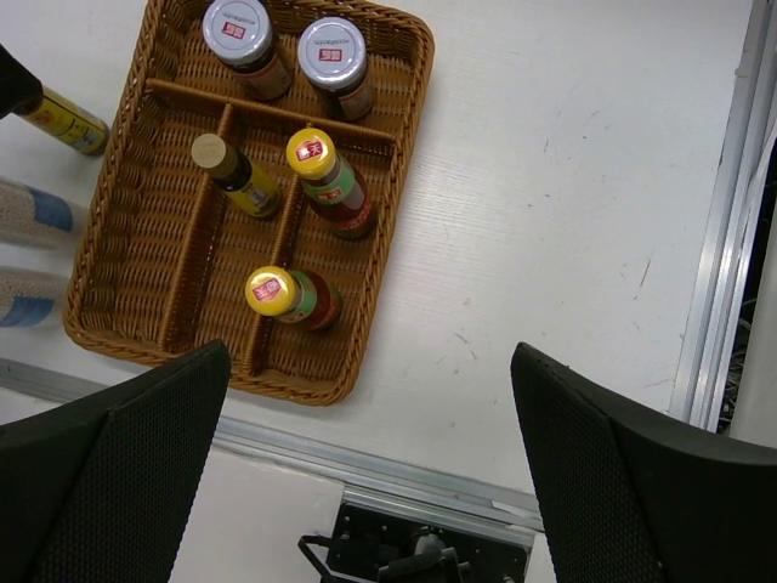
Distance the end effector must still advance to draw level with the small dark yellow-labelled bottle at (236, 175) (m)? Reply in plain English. Along where the gripper points, the separation between its tips and the small dark yellow-labelled bottle at (236, 175) is 0.245 meters.
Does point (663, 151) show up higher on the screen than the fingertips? Yes.
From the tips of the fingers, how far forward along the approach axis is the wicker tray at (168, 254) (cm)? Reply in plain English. The gripper's remaining advance to be level with the wicker tray at (168, 254) is 27.9 centimeters.
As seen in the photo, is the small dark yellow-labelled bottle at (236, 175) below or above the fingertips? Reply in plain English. In the photo, the small dark yellow-labelled bottle at (236, 175) is above the fingertips.
